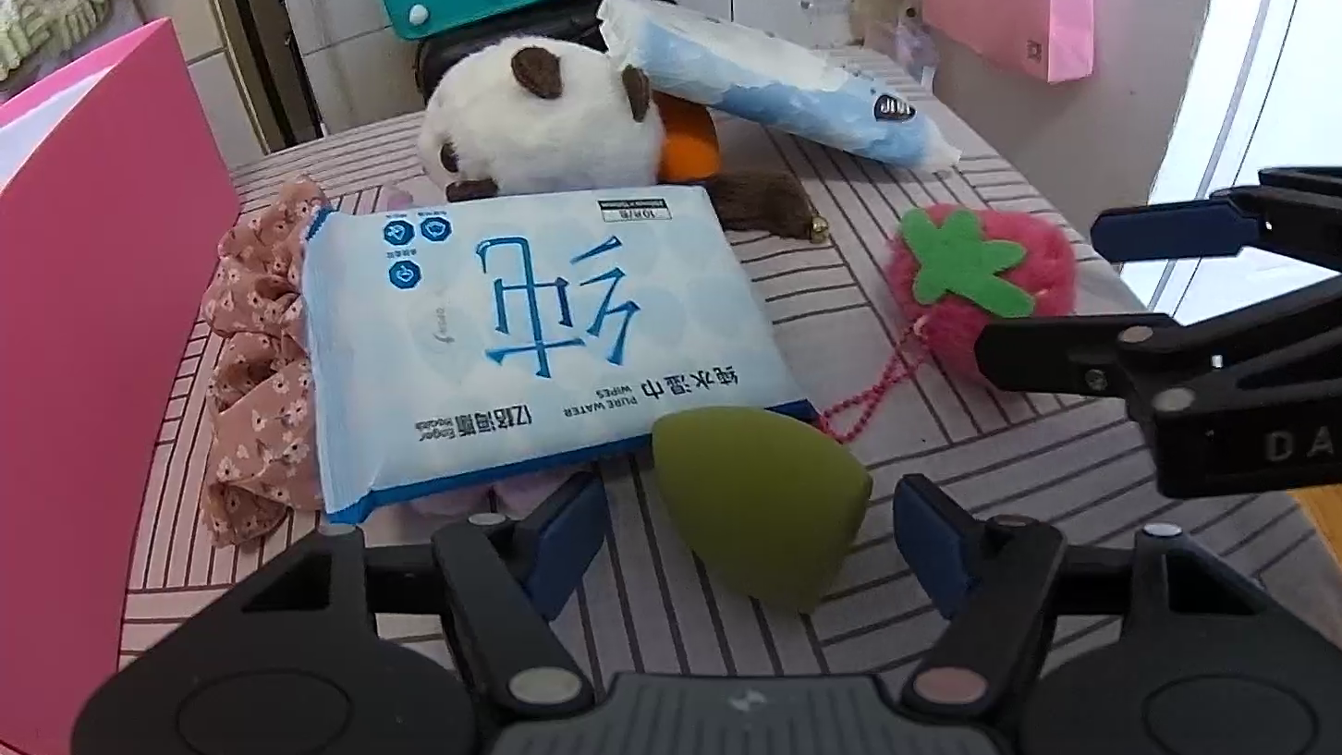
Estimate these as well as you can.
A grasp on the green teardrop makeup sponge requires a jaw opening of about 0.047 meters.
The range from the camera to the panda plush at [531, 112] is 0.191 meters.
